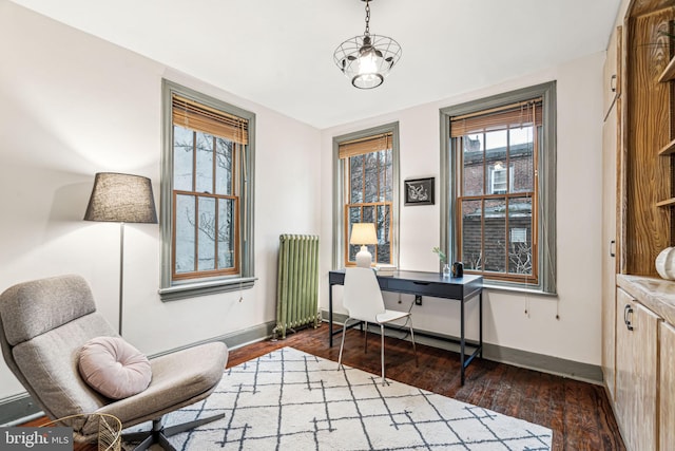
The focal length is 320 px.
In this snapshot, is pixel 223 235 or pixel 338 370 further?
pixel 223 235

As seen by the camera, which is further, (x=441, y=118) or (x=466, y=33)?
(x=441, y=118)

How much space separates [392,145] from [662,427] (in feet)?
10.1

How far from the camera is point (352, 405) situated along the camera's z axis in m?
2.21

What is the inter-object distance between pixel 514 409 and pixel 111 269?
9.97 feet

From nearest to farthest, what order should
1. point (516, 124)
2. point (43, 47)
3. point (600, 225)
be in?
point (43, 47) < point (600, 225) < point (516, 124)

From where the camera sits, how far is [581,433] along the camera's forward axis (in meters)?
1.91

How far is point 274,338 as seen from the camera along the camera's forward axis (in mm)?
3564

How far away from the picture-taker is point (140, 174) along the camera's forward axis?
2607 millimetres

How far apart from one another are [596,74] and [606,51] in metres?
0.16

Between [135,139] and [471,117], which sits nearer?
[135,139]

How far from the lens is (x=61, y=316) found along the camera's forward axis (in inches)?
65.2

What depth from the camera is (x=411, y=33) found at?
2.27 metres

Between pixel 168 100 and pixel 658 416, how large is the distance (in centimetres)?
358

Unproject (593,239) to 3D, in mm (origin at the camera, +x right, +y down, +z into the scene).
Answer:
(2012, 108, 2535)

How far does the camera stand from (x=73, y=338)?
166 centimetres

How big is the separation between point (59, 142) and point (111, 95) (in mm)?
518

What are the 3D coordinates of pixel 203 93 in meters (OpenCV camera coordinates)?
(-1.27, -1.25, 3.05)

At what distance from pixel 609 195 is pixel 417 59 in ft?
5.65

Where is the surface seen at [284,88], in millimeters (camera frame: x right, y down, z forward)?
(-522, -1343, 3156)

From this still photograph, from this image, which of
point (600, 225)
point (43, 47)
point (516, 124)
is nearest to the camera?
point (43, 47)

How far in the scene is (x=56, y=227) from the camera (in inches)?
85.5

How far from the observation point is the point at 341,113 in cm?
382
